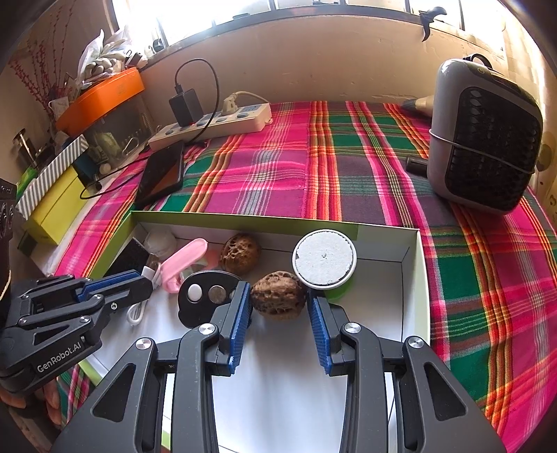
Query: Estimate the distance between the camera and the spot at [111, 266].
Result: 5.5 in.
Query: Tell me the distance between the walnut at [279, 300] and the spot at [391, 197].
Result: 5.5 in.
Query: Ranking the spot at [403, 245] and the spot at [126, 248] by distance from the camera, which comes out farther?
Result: The spot at [126, 248].
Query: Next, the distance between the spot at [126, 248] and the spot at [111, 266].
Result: 0.8 in.
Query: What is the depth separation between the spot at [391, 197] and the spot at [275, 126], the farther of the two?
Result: 5.5 in.
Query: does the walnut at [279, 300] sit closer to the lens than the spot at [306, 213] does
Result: Yes.
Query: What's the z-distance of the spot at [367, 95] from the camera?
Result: 13.9 in.
